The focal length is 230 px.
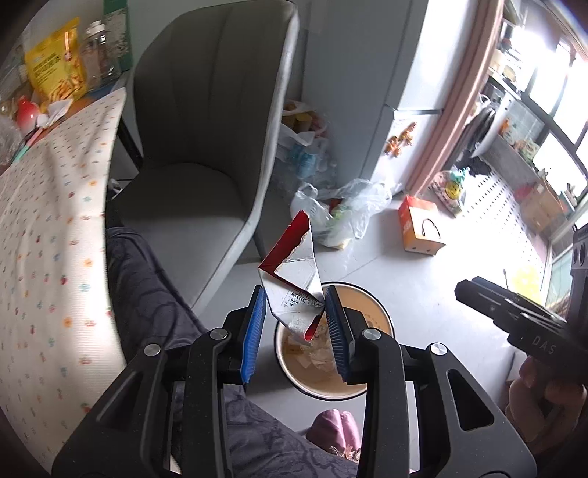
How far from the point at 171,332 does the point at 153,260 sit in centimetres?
19.4

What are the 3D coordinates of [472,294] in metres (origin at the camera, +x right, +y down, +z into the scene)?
(0.128, 0.042, 0.121)

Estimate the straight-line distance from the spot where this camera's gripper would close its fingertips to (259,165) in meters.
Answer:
0.337

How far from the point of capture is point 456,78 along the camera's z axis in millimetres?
595

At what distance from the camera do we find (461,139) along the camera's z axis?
106.2 cm

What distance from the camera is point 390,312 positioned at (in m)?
0.841

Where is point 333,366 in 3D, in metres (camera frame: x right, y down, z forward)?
(0.108, 0.356, 0.534)

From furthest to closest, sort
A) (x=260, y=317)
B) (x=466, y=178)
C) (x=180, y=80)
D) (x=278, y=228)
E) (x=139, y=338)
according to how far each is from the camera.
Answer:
(x=466, y=178), (x=278, y=228), (x=180, y=80), (x=139, y=338), (x=260, y=317)

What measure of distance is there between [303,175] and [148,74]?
0.673 metres

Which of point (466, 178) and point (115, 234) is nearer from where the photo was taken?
point (115, 234)

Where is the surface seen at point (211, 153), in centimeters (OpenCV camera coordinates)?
(-22.1, -22.0, 55.1)

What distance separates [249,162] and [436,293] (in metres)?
0.994

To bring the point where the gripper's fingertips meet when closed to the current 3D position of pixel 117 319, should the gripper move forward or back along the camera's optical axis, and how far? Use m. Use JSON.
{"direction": "forward", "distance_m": 0.131}

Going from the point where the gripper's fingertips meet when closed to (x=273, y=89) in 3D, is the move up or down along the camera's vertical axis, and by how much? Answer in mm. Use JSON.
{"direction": "up", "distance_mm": 268}

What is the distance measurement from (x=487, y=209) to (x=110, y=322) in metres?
2.048

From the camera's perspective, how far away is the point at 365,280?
910mm

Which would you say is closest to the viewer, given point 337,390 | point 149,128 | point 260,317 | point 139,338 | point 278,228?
point 260,317

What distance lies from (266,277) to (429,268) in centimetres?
110.0

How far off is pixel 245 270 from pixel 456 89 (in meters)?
1.211

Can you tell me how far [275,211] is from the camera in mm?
1054

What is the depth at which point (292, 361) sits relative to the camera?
1.795 ft

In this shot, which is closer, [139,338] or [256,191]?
[139,338]

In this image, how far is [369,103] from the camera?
681mm

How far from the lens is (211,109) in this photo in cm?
46.3

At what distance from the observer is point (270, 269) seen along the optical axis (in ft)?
0.392

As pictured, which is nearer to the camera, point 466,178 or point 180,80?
point 180,80

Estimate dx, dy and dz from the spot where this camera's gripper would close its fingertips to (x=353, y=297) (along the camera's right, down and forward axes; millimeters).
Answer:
(129, 98, 331)
